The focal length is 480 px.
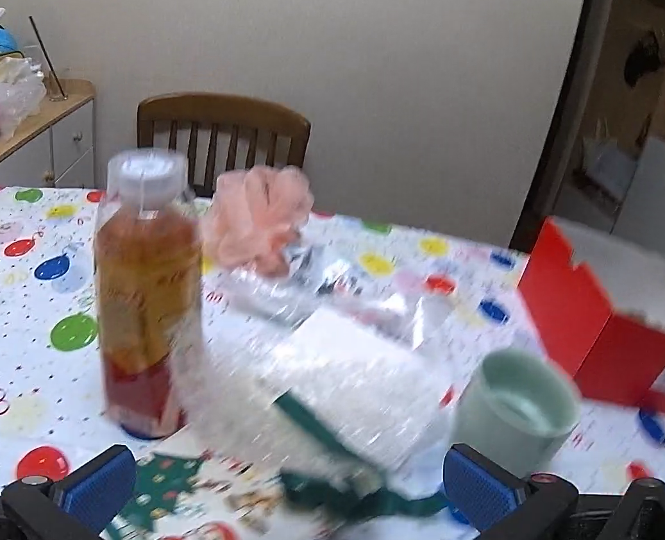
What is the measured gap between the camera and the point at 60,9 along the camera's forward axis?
0.970 metres

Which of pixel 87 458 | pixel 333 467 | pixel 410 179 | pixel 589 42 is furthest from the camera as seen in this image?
pixel 589 42

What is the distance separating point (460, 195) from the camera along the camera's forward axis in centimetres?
141.2

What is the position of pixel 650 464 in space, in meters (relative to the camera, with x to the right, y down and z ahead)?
(0.326, 0.178, 0.377)

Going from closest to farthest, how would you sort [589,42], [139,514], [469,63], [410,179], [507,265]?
[139,514], [507,265], [469,63], [410,179], [589,42]

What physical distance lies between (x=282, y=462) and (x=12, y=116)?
82.4 centimetres

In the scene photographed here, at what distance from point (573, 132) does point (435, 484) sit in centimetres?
311.1

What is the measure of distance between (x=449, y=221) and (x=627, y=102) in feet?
7.262

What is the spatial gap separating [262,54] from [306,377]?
1.035 m

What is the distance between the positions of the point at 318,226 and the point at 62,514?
57.8 centimetres

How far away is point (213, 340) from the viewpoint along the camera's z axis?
0.410m

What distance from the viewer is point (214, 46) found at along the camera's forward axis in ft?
3.646

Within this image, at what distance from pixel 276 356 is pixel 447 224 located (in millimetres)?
1192

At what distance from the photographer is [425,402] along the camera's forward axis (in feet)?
1.059

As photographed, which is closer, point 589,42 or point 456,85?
point 456,85

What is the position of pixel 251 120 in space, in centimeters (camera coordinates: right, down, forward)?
(-19.8, -38.3, 116.9)

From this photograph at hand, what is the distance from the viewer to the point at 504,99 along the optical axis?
4.166ft

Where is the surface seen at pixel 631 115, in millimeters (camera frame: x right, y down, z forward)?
(1957, -1065, 2595)

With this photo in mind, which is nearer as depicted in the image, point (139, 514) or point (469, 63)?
point (139, 514)

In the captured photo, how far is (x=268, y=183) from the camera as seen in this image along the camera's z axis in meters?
0.495

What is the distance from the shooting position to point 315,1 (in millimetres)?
1086

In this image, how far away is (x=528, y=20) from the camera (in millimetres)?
1148

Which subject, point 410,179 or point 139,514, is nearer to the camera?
point 139,514
